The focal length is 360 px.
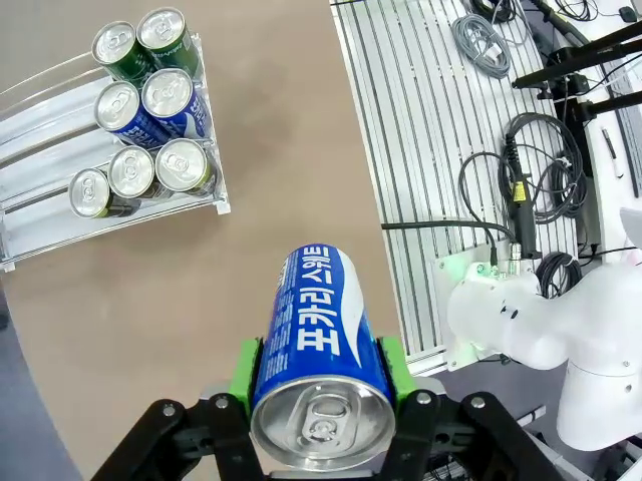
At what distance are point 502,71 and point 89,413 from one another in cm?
99.8

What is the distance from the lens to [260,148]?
45.7cm

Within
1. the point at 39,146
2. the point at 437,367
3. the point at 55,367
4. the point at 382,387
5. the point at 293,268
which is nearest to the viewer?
the point at 382,387

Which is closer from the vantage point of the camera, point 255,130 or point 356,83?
point 255,130

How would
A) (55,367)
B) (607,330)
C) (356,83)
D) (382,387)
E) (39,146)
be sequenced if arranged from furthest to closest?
(356,83)
(55,367)
(39,146)
(607,330)
(382,387)

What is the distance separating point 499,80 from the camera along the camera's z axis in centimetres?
66.0

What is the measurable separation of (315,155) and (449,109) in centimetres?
34.3

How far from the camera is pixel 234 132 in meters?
0.45

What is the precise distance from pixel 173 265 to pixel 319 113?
11.08 inches

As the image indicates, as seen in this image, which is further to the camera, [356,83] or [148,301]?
[356,83]

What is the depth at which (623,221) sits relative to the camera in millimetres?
681

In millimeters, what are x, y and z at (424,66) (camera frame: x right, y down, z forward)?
(201, -345, 628)

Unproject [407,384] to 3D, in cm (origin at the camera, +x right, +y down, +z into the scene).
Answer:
(2.8, 4.7, 11.1)

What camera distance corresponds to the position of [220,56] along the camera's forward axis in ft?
1.44

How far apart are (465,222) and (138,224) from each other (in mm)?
525

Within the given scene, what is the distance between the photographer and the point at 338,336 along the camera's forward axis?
0.12 metres

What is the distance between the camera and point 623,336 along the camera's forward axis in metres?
0.29

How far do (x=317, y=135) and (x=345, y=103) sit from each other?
0.06 metres

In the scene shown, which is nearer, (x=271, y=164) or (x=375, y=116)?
(x=271, y=164)

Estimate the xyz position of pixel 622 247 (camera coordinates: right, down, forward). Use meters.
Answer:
(0.768, 0.011, 0.692)

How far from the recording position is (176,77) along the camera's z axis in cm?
30.2

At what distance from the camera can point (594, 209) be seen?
0.79m

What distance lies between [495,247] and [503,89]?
34.8 cm
